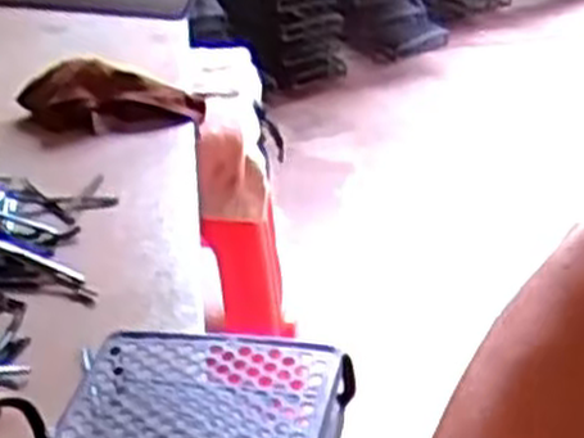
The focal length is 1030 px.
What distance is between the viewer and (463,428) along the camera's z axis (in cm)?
36.6

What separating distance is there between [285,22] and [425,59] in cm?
37.6

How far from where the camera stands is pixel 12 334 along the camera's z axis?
738 millimetres

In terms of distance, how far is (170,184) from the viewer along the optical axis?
3.001 feet

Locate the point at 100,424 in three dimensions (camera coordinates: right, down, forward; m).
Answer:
(-0.102, 0.110, 0.539)

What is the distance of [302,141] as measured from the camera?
1971 millimetres

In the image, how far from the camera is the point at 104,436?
1.739 feet

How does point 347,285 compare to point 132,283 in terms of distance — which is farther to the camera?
point 347,285

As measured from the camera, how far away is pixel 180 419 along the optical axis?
537mm

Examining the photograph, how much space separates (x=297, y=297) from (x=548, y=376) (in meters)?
1.572

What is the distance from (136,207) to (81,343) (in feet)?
0.557

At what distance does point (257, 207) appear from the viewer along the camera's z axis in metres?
1.270

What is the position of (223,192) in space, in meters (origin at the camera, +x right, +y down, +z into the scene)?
(-0.081, -0.032, 1.219)

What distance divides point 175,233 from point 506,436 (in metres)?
0.541

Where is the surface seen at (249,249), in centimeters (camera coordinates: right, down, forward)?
(-5.3, 3.8, 126.3)

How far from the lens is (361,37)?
2.147 m

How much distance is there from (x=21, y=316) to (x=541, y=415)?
497 millimetres

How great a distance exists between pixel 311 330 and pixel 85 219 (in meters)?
1.150

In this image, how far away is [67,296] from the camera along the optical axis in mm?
776
